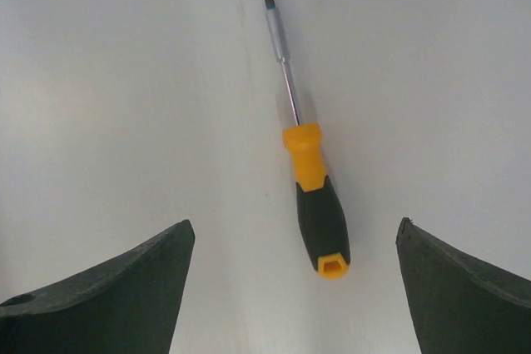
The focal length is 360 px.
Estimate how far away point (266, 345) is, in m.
0.28
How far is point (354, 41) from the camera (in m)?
0.22
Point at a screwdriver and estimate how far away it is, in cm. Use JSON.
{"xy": [320, 216], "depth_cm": 23.2}
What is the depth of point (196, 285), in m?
0.27
